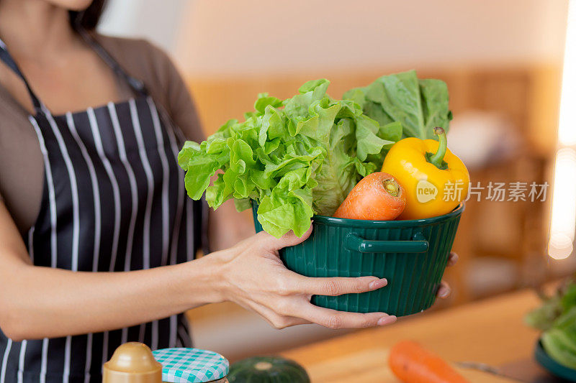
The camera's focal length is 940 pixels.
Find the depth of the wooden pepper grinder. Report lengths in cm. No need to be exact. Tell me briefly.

Around 92 cm.

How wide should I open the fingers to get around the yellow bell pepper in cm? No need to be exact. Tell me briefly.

roughly 10 cm

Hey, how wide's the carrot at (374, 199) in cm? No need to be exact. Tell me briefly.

Just about 5 cm.

